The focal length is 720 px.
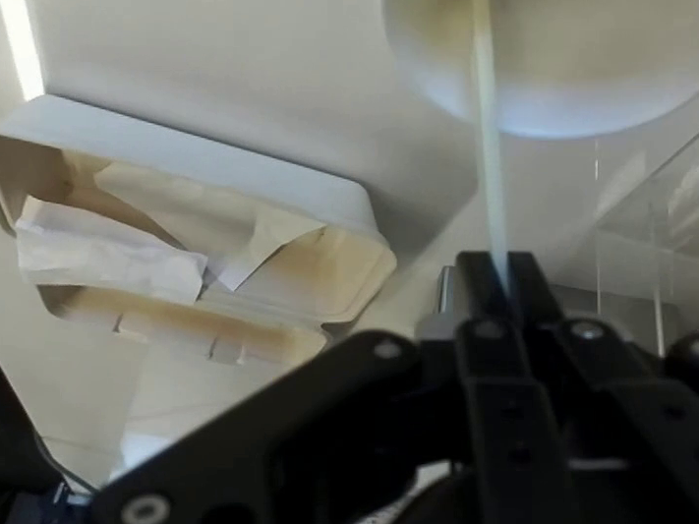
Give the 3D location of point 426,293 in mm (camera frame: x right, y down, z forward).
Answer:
(57, 23, 539)

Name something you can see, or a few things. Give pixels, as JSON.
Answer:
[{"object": "pale slender stick", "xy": [488, 129]}]

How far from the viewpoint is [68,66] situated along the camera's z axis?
0.380 m

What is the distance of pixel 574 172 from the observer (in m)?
0.386

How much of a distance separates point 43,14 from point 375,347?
0.308 metres

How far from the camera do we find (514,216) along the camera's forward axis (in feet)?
1.420

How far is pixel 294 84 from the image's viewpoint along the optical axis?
14.32 inches

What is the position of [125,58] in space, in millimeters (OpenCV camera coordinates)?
(-115, -105, 368)

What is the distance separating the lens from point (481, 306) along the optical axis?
0.462ft

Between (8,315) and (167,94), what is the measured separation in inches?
17.33

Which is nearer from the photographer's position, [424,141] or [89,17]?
[89,17]

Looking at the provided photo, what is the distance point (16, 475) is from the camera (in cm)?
511.9

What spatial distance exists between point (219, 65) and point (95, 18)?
6.2cm

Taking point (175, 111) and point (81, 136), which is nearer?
point (81, 136)

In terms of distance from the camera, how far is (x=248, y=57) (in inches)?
13.88

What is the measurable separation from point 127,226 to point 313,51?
0.197m

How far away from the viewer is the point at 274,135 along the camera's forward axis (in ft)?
1.322
